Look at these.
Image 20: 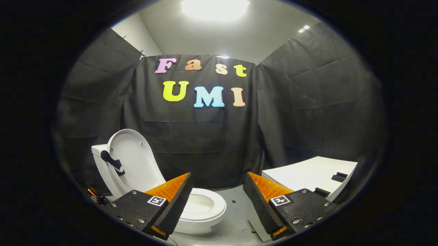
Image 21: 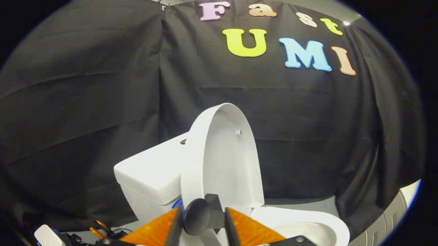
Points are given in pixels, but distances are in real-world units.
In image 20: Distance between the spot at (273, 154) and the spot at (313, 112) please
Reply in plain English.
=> I'd say 0.60 m.
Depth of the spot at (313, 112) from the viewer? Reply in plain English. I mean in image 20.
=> About 0.71 m.
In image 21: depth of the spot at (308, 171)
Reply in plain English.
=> Close to 1.00 m.
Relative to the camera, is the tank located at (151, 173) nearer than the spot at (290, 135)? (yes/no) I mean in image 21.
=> yes
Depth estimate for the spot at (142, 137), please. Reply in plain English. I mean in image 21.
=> Roughly 1.05 m.
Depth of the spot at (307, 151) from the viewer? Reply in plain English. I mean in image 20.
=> 0.73 m from the camera.
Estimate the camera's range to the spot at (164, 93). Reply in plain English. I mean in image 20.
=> 1.26 m from the camera.
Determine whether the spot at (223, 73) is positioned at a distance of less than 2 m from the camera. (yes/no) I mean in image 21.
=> yes
